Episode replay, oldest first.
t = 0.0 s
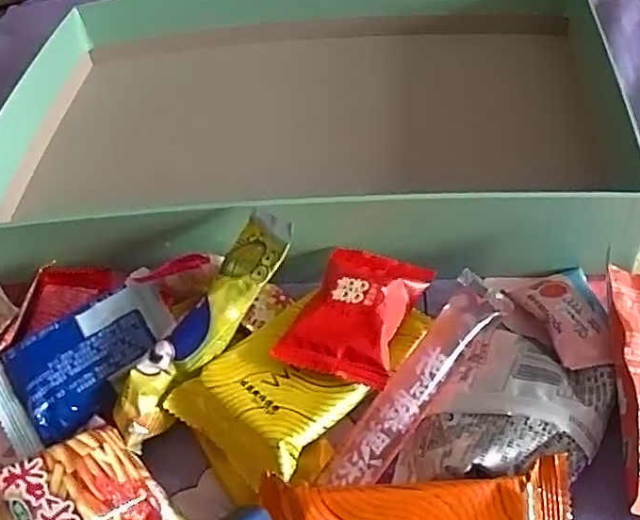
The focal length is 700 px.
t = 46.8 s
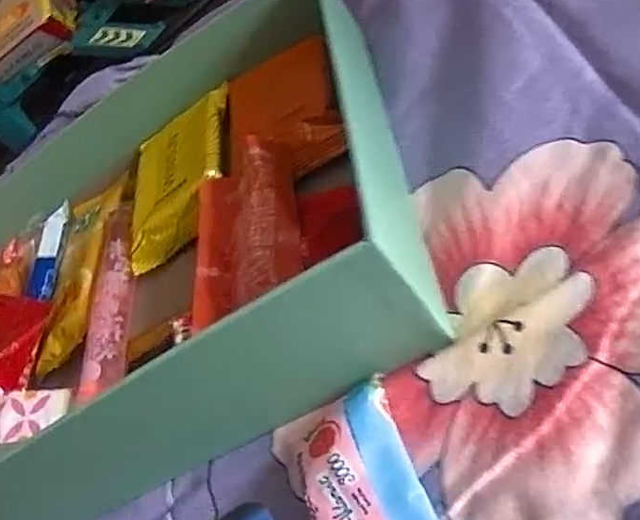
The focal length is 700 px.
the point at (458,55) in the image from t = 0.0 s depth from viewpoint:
18.8 in
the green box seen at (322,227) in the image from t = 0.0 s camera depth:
12.9 in
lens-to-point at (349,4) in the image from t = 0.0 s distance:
19.4 in
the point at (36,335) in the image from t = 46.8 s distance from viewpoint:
13.7 in
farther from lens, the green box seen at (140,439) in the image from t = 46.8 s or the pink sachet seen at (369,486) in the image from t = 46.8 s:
the green box
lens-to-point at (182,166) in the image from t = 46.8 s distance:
14.3 in
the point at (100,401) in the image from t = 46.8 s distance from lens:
9.2 in
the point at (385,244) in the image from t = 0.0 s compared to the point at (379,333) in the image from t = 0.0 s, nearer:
the point at (379,333) in the image from t = 0.0 s
